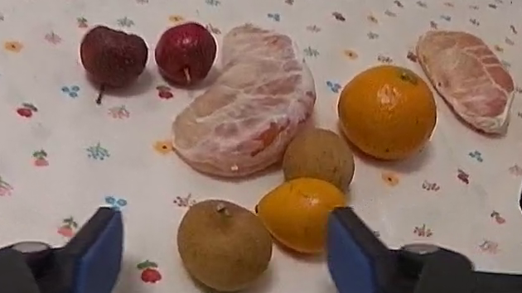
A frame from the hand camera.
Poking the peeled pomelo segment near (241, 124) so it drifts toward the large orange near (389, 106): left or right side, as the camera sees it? left
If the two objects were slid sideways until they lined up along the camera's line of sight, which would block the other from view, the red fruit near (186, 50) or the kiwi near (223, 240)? the kiwi
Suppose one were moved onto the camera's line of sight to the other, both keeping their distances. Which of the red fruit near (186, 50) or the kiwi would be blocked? the red fruit
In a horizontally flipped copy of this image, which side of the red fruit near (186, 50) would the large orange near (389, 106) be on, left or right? left
